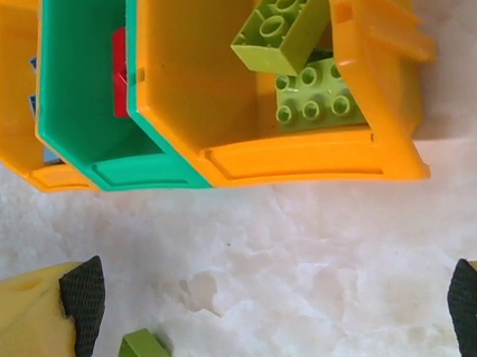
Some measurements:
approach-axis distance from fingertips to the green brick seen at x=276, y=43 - 13.3 cm
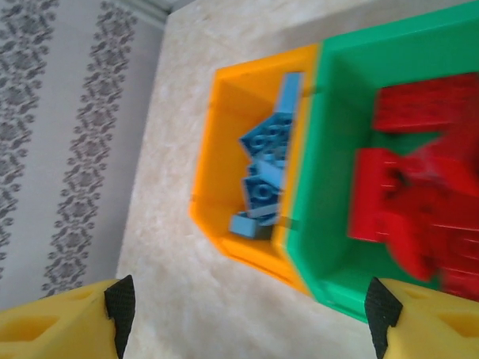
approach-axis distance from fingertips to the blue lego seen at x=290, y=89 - 17.5 cm
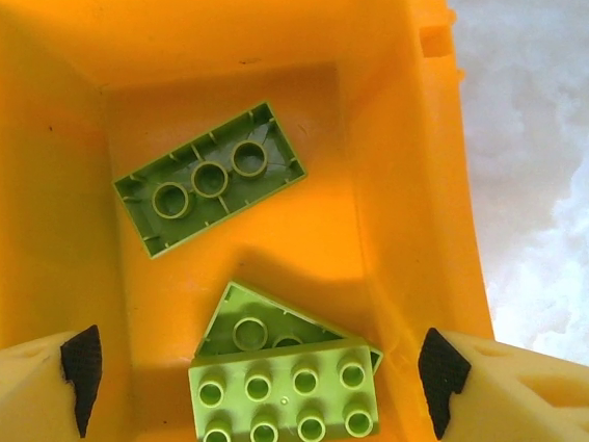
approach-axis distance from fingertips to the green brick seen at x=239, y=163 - 8.1 cm
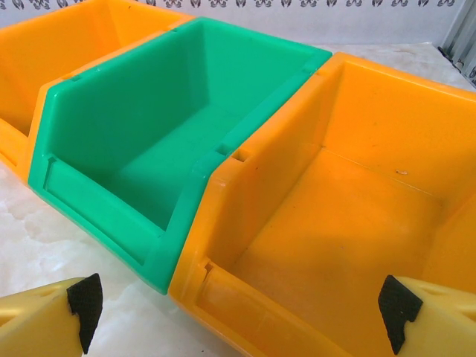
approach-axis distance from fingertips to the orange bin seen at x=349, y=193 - 12.4 cm
